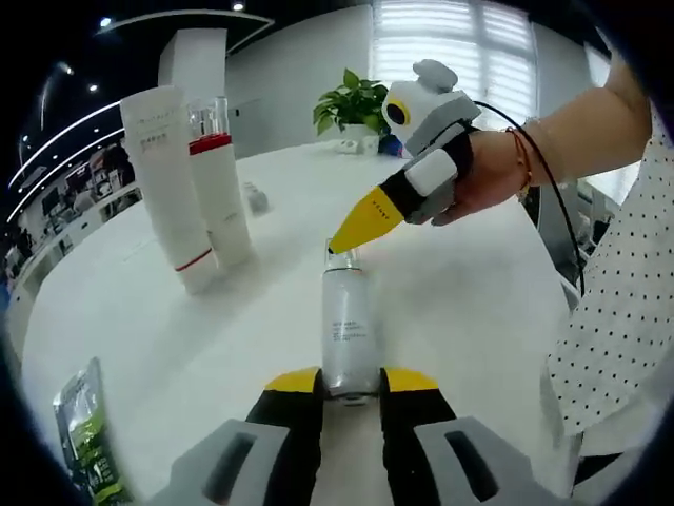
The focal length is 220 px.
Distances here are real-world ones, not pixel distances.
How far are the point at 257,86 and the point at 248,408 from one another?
340.0cm

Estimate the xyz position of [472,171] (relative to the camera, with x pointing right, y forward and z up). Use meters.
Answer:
(0.101, 0.147, 0.077)

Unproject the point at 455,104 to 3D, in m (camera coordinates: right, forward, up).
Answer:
(0.084, 0.123, 0.126)

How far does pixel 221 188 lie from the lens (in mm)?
166

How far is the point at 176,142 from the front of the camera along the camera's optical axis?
0.111 metres

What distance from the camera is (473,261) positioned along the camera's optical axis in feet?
0.707

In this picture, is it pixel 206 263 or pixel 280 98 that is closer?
pixel 206 263

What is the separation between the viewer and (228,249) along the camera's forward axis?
0.196 meters

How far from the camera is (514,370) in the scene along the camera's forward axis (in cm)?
11.1

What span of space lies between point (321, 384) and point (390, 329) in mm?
70

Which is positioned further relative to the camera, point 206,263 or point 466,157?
point 206,263

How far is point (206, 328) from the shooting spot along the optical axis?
144 mm

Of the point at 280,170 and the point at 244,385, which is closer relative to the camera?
the point at 244,385

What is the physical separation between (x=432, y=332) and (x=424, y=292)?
0.042m

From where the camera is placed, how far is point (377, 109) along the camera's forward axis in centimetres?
68.7

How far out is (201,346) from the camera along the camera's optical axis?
131 mm

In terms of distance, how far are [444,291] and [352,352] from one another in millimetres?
117

